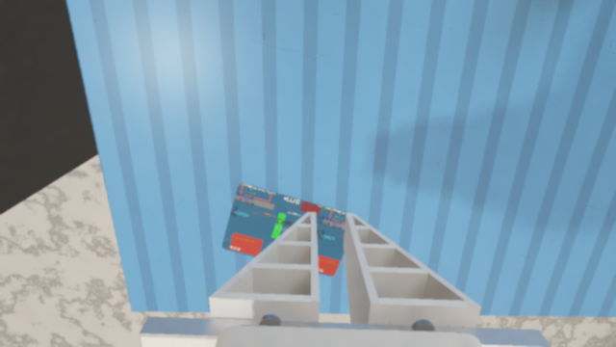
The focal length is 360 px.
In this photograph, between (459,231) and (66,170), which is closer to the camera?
(459,231)

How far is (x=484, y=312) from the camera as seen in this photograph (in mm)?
285

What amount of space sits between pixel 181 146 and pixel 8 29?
398 millimetres

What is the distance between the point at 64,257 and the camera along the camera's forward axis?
48.14 inches

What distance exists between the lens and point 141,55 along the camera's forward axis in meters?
0.210

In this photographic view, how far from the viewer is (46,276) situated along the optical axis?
1251 mm

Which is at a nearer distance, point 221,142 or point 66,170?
point 221,142

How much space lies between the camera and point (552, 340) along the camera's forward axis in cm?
137.9

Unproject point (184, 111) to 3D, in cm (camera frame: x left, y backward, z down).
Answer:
(7.7, -22.3, -3.8)

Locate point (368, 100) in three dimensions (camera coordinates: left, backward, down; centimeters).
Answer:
(-3.7, -22.1, -4.5)

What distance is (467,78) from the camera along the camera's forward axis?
21.7cm

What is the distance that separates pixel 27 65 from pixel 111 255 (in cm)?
90.2

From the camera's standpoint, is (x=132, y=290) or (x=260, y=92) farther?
(x=132, y=290)

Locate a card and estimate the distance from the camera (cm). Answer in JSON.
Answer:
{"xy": [273, 217], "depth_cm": 25.1}

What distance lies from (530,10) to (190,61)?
19.7 centimetres

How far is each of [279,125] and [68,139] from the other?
0.495 metres

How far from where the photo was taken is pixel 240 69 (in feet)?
0.702

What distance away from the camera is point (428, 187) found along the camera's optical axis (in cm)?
24.4
